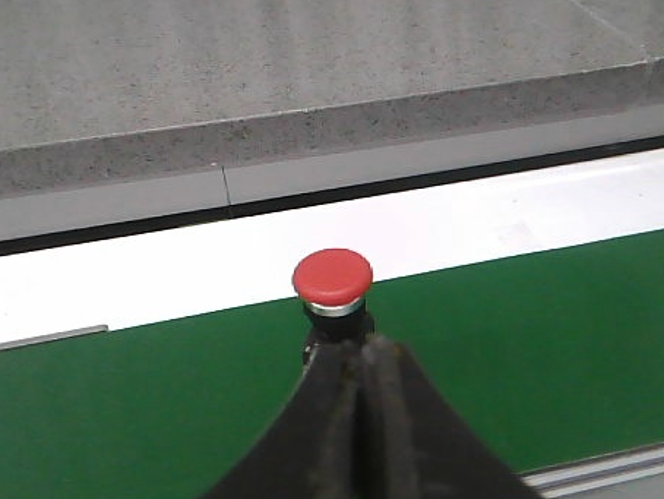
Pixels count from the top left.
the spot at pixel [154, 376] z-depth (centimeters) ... 40.0
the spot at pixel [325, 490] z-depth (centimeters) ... 7.0
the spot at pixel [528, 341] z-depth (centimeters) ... 39.4
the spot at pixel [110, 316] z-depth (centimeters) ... 54.5
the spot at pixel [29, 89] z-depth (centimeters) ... 64.5
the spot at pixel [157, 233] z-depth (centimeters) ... 62.7
